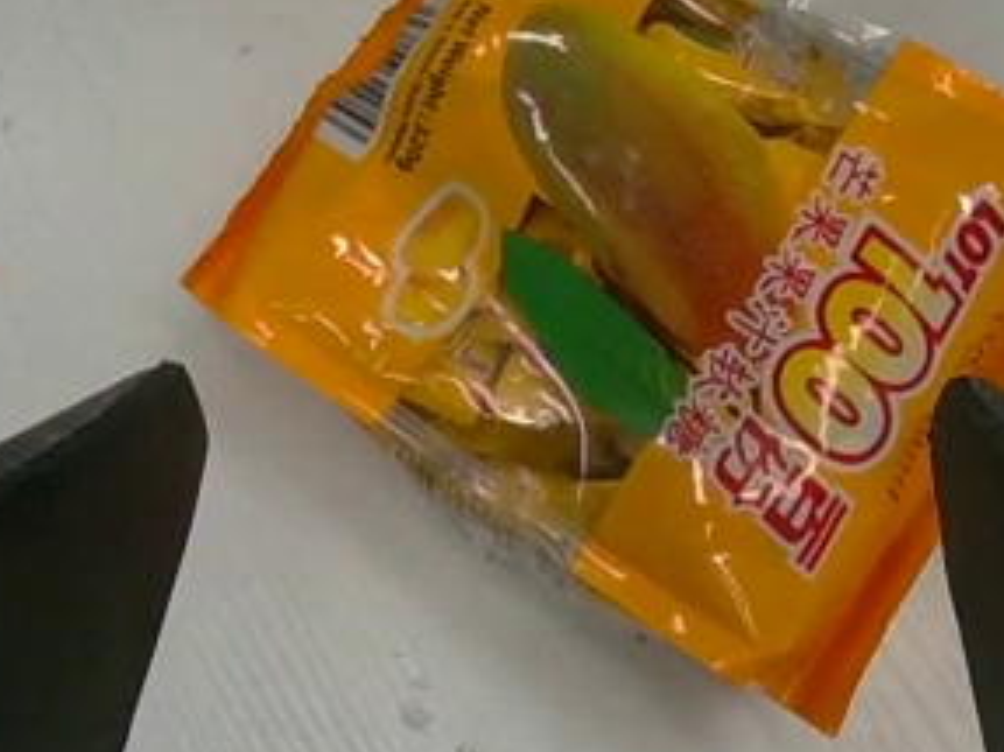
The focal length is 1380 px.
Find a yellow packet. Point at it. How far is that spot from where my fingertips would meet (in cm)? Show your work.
Where the fingertips would meet: at (562, 411), depth ≈ 14.9 cm
Yellow packet: at (645, 239), depth ≈ 27.6 cm
Ahead = object depth - fingertip depth = 27.6 - 14.9 = 12.7 cm
Right of the fingertips ≈ 1.1 cm
Down from the fingertips ≈ -2.0 cm
Total distance = √(ahead² + right² + down²) = √(12.7² + 1.1² + (-2.0)²) = 12.9 cm
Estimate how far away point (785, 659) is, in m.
0.256
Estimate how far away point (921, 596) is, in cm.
32.0
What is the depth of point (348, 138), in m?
0.313
